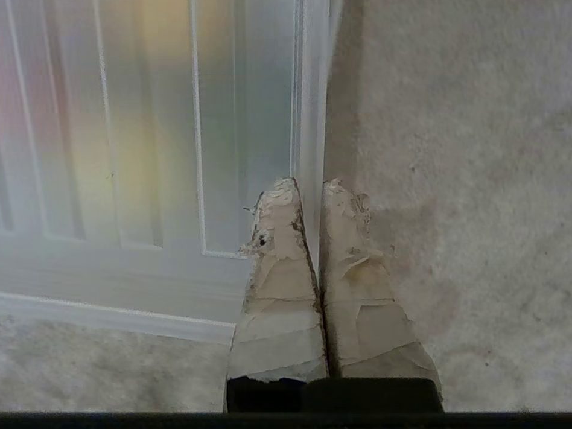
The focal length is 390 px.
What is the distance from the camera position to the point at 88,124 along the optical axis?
21.9 centimetres

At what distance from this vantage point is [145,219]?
241 mm

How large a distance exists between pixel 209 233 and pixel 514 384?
254mm

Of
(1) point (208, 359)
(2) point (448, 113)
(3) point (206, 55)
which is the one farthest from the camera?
(1) point (208, 359)

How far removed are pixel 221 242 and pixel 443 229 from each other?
0.14 meters

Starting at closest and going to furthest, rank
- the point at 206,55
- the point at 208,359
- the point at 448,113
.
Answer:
1. the point at 206,55
2. the point at 448,113
3. the point at 208,359

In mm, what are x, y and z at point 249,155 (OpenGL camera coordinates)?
(-20, 32, -216)

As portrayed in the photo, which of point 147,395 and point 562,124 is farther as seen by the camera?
point 147,395

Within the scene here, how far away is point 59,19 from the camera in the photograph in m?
0.20

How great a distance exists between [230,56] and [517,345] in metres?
0.27

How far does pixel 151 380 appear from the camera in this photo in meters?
0.33

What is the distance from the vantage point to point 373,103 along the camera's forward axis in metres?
0.23

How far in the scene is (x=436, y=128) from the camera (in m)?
0.23

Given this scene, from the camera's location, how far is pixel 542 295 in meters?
0.26

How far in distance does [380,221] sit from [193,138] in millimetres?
129

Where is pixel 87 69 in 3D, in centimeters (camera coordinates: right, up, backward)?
(-10.7, 7.8, -20.5)

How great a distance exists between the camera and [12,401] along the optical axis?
0.36 meters

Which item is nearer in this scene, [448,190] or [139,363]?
[448,190]

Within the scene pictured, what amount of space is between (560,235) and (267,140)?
0.633 ft

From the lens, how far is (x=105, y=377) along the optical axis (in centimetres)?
33.2

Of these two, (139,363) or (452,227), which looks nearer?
(452,227)

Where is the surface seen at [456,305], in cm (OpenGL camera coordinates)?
(11.9, -6.4, -27.4)

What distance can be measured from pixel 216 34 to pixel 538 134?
18.7 cm
